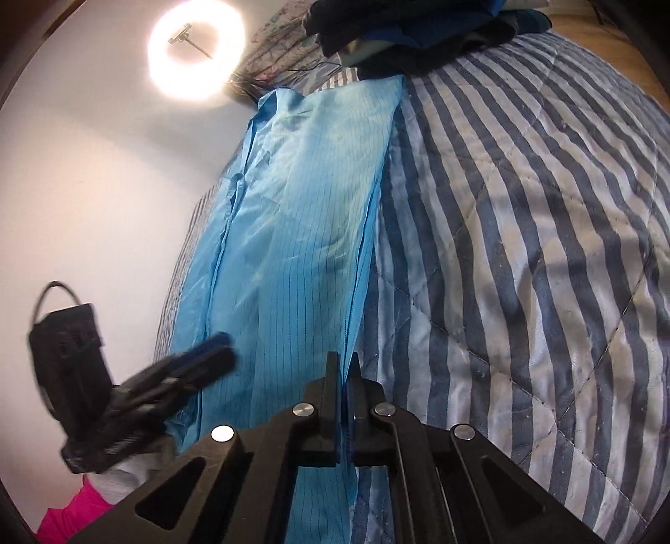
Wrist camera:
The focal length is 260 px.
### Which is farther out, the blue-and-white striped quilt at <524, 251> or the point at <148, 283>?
the point at <148, 283>

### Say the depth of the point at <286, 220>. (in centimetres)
approx. 24.0 centimeters

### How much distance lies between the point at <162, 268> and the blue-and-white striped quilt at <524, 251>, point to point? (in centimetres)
approx. 85.3 centimeters

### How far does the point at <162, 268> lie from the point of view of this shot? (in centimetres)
approx. 67.7 centimeters

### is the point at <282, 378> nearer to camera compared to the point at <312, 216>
yes

